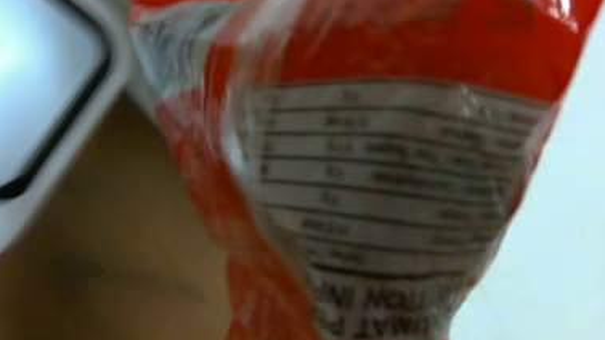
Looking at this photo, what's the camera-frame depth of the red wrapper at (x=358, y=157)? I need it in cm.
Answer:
7.2 cm.
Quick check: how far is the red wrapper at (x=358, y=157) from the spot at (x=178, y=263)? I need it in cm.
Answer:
28.9 cm.
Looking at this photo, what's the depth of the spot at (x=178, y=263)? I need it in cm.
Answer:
34.1 cm.
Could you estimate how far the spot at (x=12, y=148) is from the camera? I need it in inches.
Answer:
8.3 in.
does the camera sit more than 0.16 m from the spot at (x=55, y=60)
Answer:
Yes.
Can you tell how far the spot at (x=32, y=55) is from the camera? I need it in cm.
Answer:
21.0 cm.
